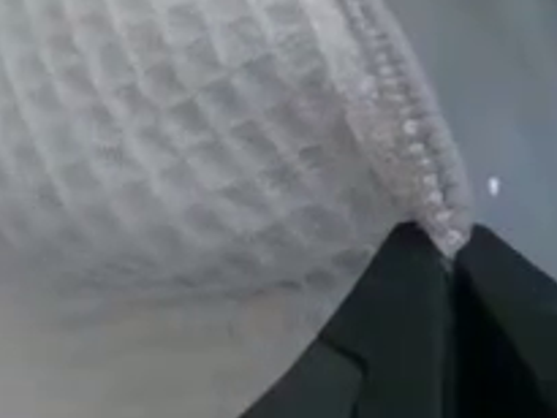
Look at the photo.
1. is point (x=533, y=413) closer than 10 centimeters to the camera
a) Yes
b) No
a
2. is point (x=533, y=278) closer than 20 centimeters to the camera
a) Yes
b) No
a
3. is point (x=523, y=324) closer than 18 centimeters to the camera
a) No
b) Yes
b
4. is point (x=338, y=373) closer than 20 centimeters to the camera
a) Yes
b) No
a
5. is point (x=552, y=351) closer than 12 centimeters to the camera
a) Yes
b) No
a
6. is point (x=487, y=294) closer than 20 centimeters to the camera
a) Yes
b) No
a
